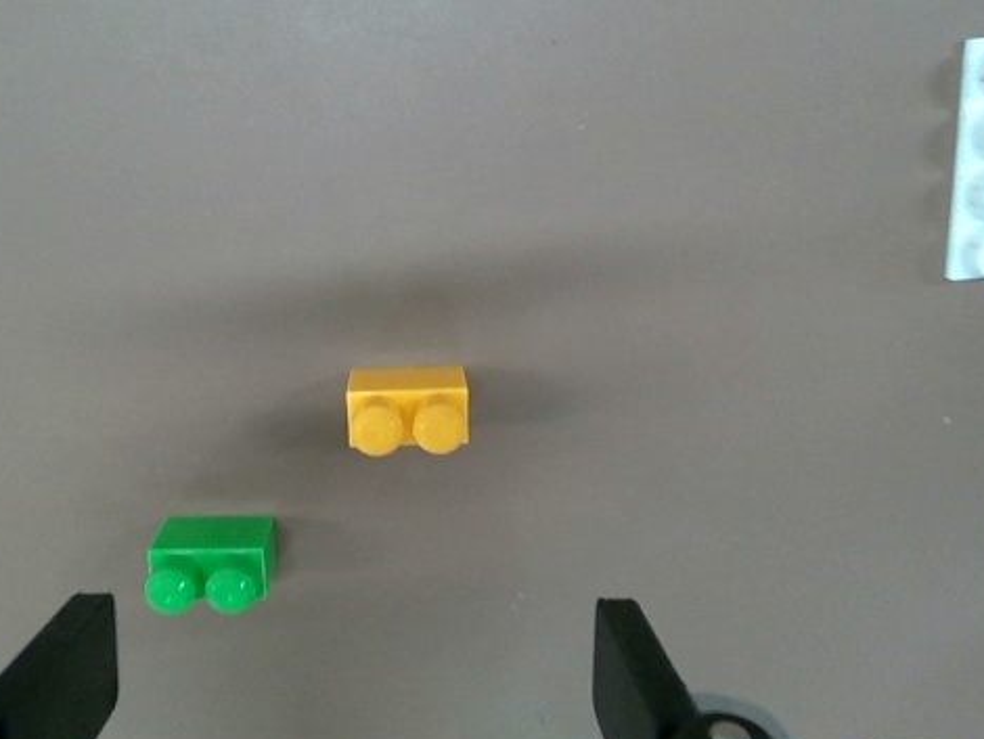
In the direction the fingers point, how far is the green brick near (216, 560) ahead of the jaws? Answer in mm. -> 262 millimetres.
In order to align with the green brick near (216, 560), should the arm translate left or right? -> Left.
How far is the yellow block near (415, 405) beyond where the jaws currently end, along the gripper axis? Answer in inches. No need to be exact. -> 10 inches.
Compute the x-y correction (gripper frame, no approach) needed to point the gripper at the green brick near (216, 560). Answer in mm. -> Left: 94 millimetres, down: 96 millimetres.
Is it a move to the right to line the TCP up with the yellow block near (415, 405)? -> Yes.
